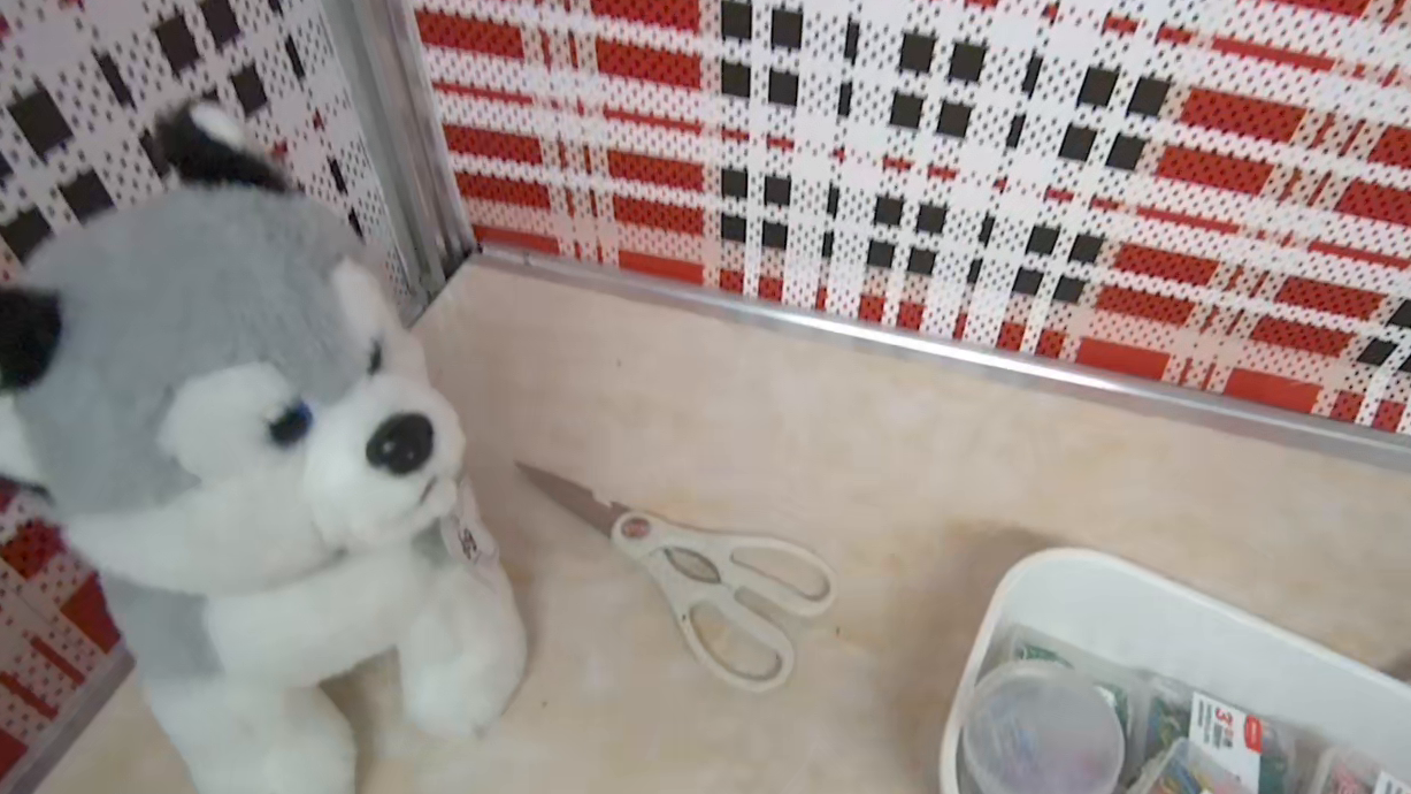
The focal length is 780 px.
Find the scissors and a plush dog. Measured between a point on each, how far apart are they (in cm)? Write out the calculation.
Scissors: at (719, 580), depth ≈ 41.4 cm
Plush dog: at (239, 498), depth ≈ 21.7 cm
Difference across the image ≈ 11.8 cm
Depth difference = 41.4 - 21.7 = 19.7 cm
Total distance = √(difference across the image² + depth difference²) = √(11.8² + 19.7²) = 23.0 cm
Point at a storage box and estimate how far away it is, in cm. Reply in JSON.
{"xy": [1257, 640], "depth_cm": 37.2}
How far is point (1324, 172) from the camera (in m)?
0.48
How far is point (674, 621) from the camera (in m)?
0.40
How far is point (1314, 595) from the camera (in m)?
0.46
